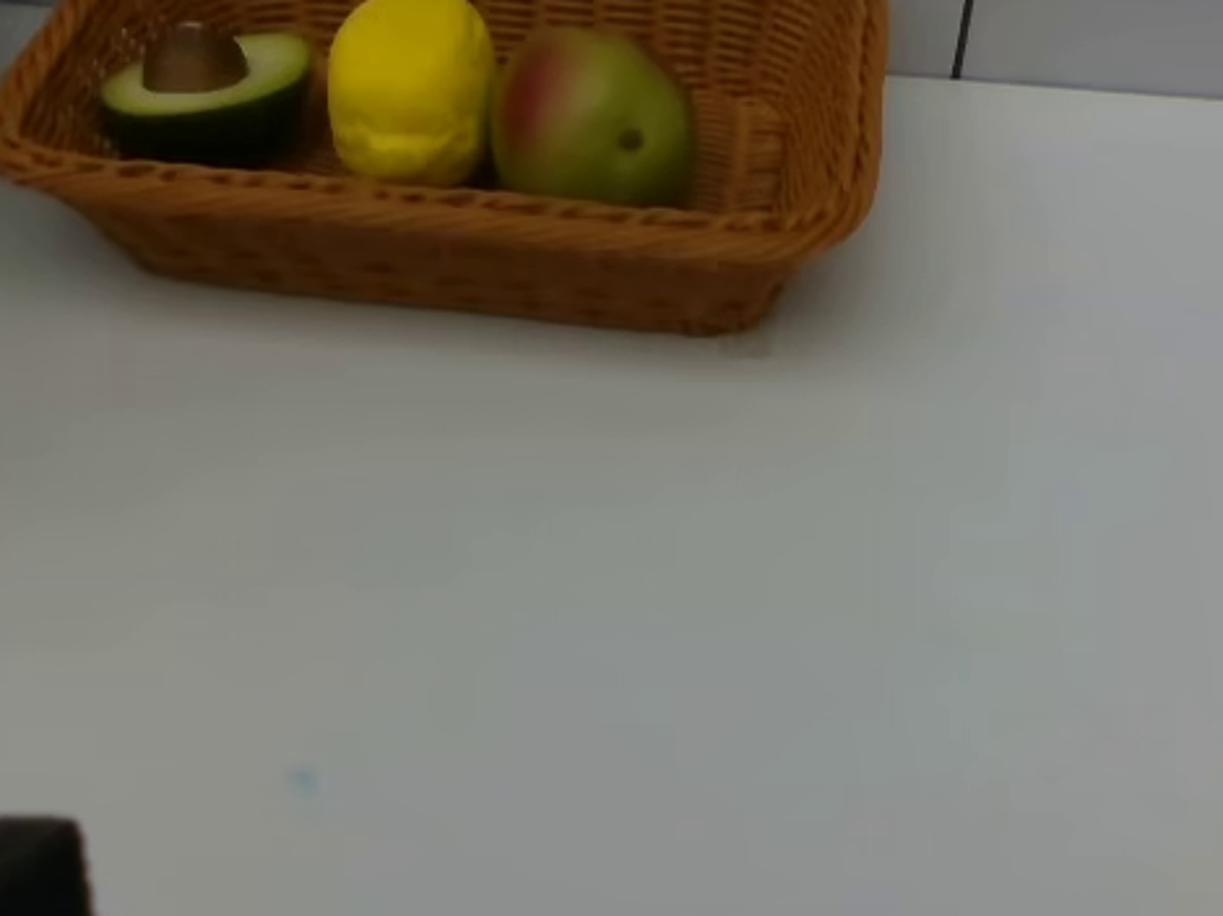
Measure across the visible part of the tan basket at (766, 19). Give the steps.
Physical span: about 28.5 cm
Edge pixels: (11, 70), (877, 145)
Span in the image = sqrt((877 - 11)^2 + (145 - 70)^2) = 869 px
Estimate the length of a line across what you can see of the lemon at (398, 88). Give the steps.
Physical span: about 5.3 cm
Edge pixels: (329, 88), (490, 88)
Span in the image = 490 - 329 = 161 px
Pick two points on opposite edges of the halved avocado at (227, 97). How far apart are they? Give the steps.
Physical span: about 6.7 cm
Edge pixels: (102, 91), (302, 102)
Span in the image = sqrt((302 - 102)^2 + (102 - 91)^2) = 200 px
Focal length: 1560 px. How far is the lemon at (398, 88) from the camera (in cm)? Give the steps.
Depth = focal length * physical span / span in the image = 1560 * 5.3 / 161 = 51.4 cm
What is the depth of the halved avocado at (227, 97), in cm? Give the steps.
Depth = focal length * physical span / span in the image = 1560 * 6.7 / 200 = 52.3 cm
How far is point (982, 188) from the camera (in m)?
0.599
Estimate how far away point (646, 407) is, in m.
0.510
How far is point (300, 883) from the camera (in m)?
0.386
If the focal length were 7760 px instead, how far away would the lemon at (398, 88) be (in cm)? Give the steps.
Depth = focal length * physical span / span in the image = 7760 * 5.3 / 161 = 255.5 cm
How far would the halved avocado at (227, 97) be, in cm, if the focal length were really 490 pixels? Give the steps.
Depth = focal length * physical span / span in the image = 490 * 6.7 / 200 = 16.4 cm
